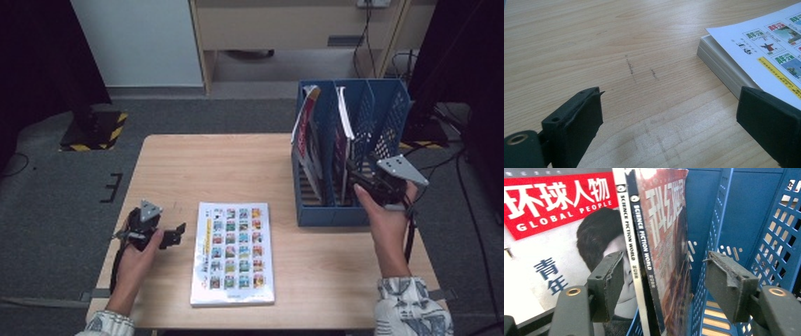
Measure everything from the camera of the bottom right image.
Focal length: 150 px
How much deeper does point 610,243 sit in the image than the dark magazine at 669,247?
Options: 11.5 inches | 2.5 inches | 5.4 inches
2.5 inches
Checking: how far is point 541,189 from my camera right now?
Options: 13.1 inches | 5.7 inches | 8.7 inches | 3.8 inches
5.7 inches
Q: distance between point 562,189 and the dark magazine at 669,247?
Options: 5.1 inches | 1.8 inches | 3.1 inches
5.1 inches
